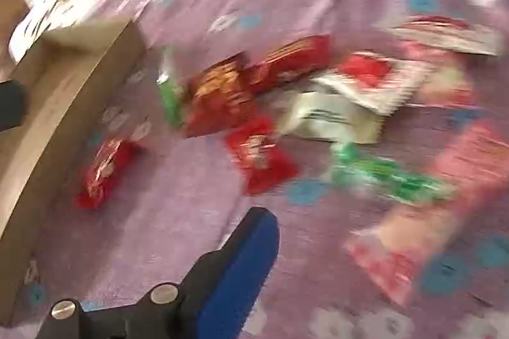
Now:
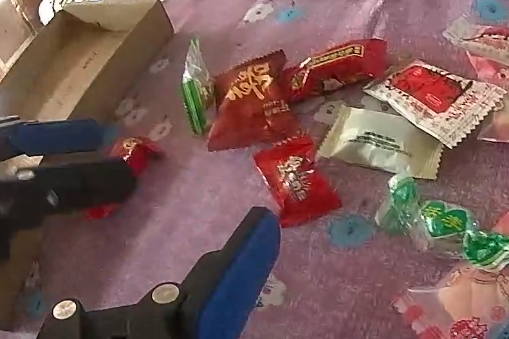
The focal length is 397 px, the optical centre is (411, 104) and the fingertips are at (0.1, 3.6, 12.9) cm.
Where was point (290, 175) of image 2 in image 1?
[254, 149]
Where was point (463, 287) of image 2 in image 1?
[398, 224]
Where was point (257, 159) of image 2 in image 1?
[226, 141]
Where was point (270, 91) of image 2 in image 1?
[235, 85]
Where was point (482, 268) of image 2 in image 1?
[412, 206]
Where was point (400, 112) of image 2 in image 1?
[344, 92]
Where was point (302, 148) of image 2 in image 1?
[264, 129]
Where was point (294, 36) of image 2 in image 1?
[254, 39]
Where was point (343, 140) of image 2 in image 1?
[297, 118]
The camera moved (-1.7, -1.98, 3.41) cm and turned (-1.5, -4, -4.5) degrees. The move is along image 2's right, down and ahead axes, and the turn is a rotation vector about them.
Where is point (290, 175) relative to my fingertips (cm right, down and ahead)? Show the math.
In image 1: (254, 149)
Lens distortion: small
Corrected for the turn = (254, 149) rotated by (1.5, 4, 4.5) degrees = (283, 126)
Shift in y = 126 - 175 = -49 px
Pixels from centre = 126 - 104 = 22 px
Depth = (focal length * move down - pixels from centre * move ahead) / shift = (397 * (-1.98) - 22 * 3.41) / (-49) = (-786.06 - 75.02) / (-49) = -861.08 / (-49) = 17.6 cm
Right of the camera ≈ -5.6 cm
Down from the camera ≈ 3.3 cm
Offset = (right, down, depth) - fingertips = (-5.6, 3.3, 17.6) - (0.1, 3.6, 12.9) = (-5.7, -0.3, 4.7) cm
Between the fingers? no
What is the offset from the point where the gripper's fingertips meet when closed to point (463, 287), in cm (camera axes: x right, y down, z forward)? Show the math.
In image 1: (398, 224)
Lens distortion: too large to triangulate
Depth ≈ 13.3 cm
Right of the camera ≈ 1.9 cm
Down from the camera ≈ 6.7 cm
Offset = (right, down, depth) - fingertips = (1.9, 6.7, 13.3) - (0.1, 3.6, 12.9) = (1.8, 3.1, 0.4) cm
Between the fingers? no
